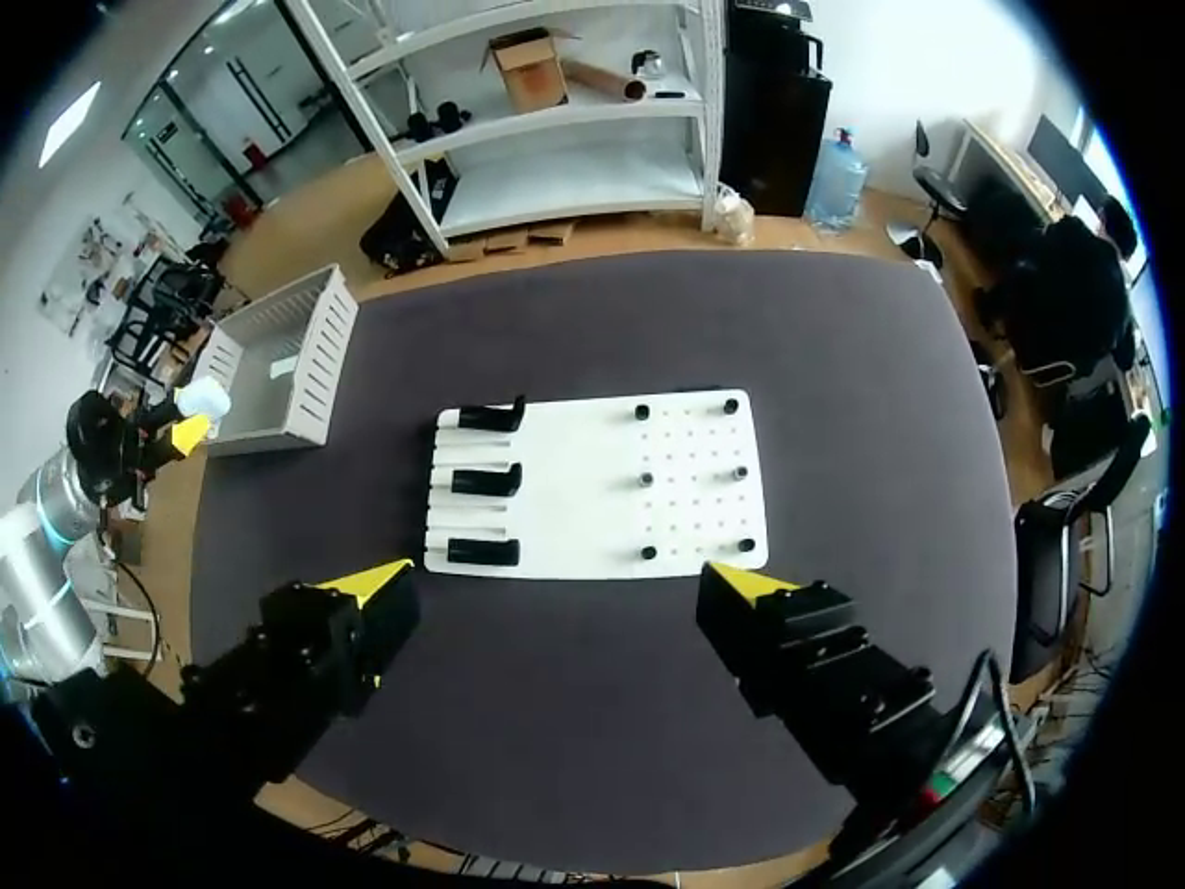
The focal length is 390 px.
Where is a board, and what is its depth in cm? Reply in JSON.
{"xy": [593, 486], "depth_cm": 32.7}
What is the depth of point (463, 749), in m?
0.262
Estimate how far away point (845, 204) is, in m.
1.158
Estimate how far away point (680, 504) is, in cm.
30.8
